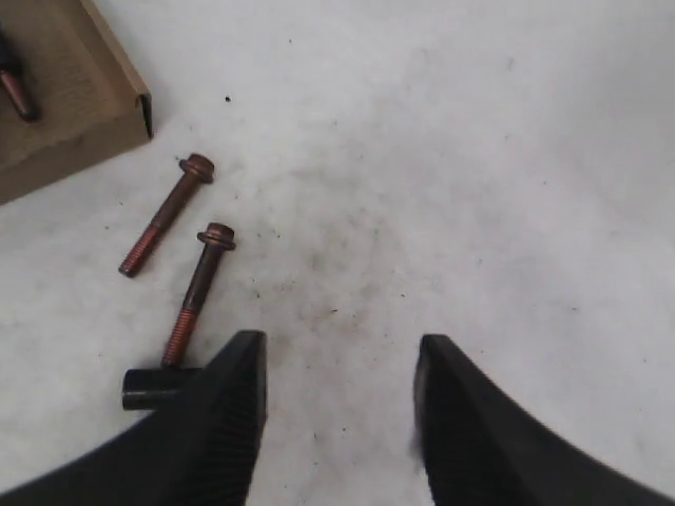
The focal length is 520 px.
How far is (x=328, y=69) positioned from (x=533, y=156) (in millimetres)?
145

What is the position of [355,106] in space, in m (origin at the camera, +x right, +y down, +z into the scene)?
(0.011, -0.079, 0.332)

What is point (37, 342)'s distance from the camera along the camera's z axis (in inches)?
9.66

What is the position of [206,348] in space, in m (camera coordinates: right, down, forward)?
(-0.065, 0.058, 0.258)

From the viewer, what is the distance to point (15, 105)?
0.280m

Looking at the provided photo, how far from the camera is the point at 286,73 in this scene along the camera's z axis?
333 millimetres

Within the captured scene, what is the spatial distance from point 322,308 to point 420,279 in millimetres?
59

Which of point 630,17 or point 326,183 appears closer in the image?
point 326,183

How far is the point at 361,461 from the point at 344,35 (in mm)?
263

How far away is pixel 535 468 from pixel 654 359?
0.922 feet

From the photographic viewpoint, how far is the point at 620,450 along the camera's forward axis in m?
0.275

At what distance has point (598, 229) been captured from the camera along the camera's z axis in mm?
327

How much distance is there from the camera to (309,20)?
353 millimetres

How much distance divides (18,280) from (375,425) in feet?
0.615

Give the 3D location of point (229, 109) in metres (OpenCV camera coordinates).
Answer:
(-0.066, -0.073, 0.314)

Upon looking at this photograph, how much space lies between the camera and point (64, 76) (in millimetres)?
301

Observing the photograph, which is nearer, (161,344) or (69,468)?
(69,468)

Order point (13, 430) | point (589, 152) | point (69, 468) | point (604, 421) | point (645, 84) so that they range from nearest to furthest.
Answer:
point (69, 468) → point (13, 430) → point (604, 421) → point (589, 152) → point (645, 84)

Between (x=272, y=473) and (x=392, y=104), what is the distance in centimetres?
22.6

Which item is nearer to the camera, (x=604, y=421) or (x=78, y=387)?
(x=78, y=387)

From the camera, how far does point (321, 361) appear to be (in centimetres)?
26.5

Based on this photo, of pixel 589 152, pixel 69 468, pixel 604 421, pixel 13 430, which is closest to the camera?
pixel 69 468

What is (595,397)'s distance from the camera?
0.932ft
